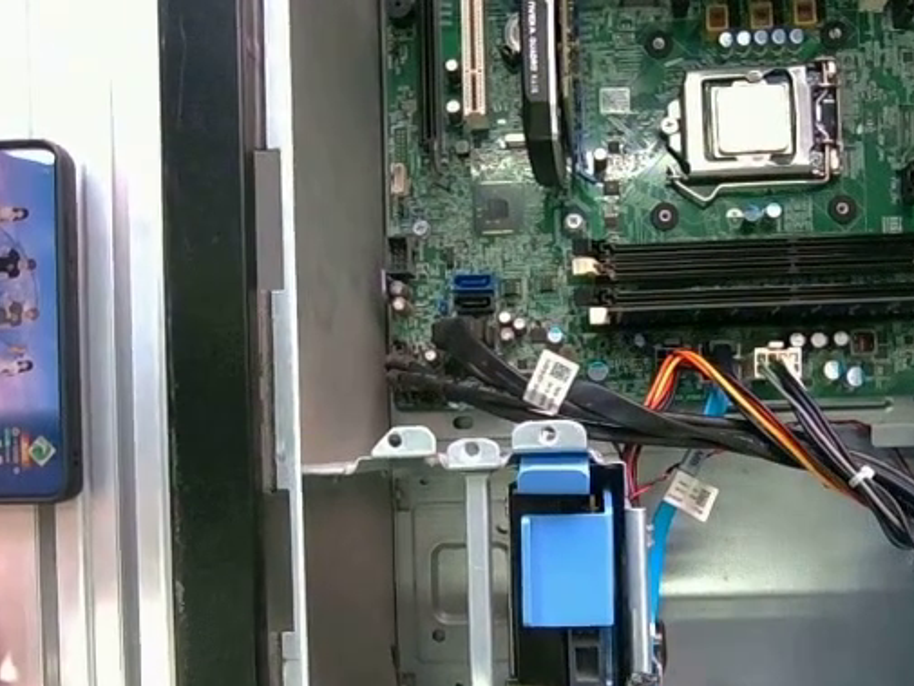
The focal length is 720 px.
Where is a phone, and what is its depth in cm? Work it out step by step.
Pixel: (31, 424)
Opposite edges: (32, 142), (32, 502)
Apparent size = 502 - 142 = 360 px
Actual size ≈ 16.5 cm
Distance = focal length * actual size / apparent size = 720 * 16.5 / 360 = 33.0 cm
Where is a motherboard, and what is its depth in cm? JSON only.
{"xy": [630, 180], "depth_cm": 30.5}
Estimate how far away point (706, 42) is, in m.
0.304
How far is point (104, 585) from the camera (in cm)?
33.7
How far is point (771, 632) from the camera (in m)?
0.319
